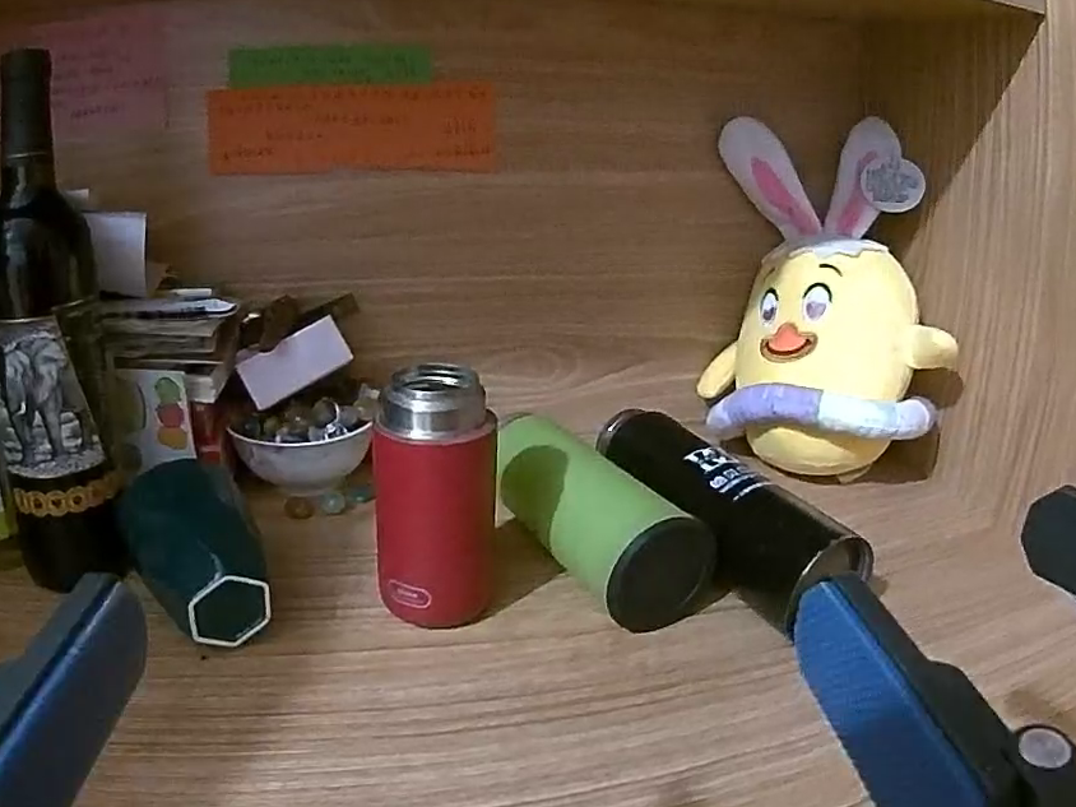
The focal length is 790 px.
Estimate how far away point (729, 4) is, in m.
0.538
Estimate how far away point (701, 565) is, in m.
0.388
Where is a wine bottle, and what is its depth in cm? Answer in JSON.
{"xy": [32, 351], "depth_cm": 35.2}
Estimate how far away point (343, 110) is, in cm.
53.8
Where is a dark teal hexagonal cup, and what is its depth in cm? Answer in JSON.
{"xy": [198, 567], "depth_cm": 34.9}
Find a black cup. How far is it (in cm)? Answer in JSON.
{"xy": [734, 536], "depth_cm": 39.1}
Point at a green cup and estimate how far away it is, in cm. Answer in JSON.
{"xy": [601, 538], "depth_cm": 38.6}
